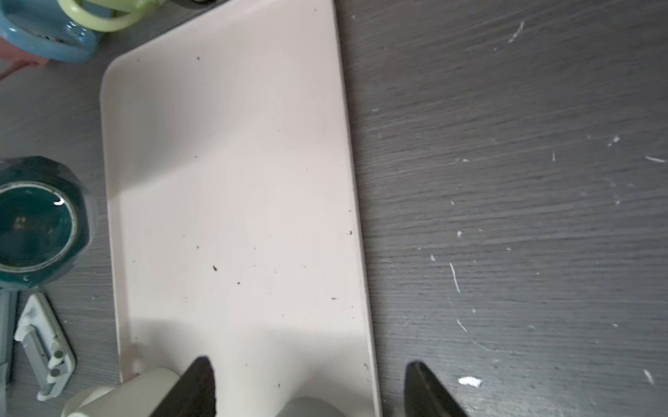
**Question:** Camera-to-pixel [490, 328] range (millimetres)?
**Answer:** 213

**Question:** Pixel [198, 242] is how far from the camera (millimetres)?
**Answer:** 305

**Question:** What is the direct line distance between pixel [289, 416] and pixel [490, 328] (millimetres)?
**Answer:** 143

